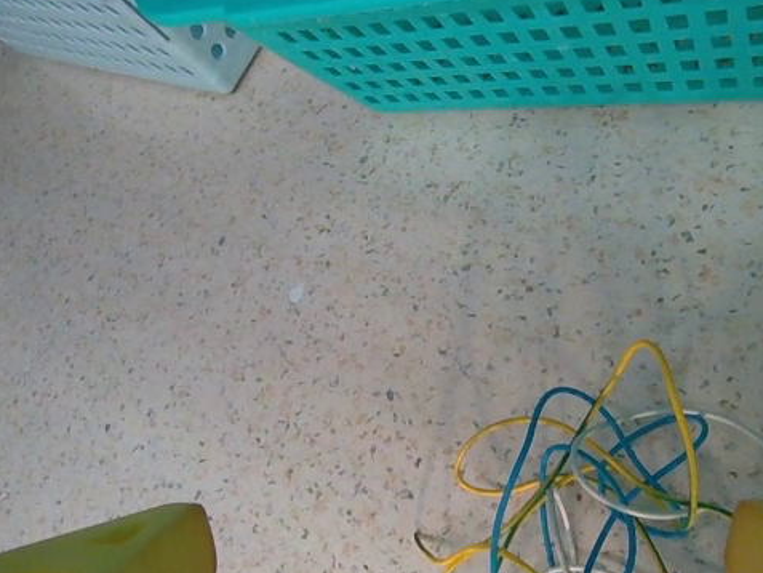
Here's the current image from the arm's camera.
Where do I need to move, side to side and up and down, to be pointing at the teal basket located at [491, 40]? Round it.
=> right: 1 cm, then up: 6 cm
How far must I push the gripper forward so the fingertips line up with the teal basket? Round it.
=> around 15 cm
